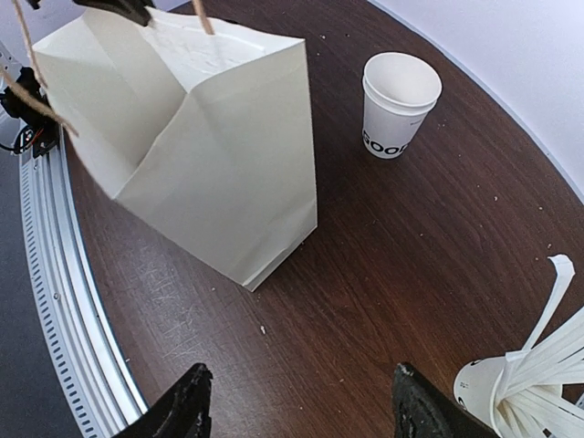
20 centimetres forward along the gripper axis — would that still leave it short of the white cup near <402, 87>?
yes
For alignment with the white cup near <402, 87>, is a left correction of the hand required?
no
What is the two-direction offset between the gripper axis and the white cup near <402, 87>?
right: 12.5 centimetres and up: 9.5 centimetres
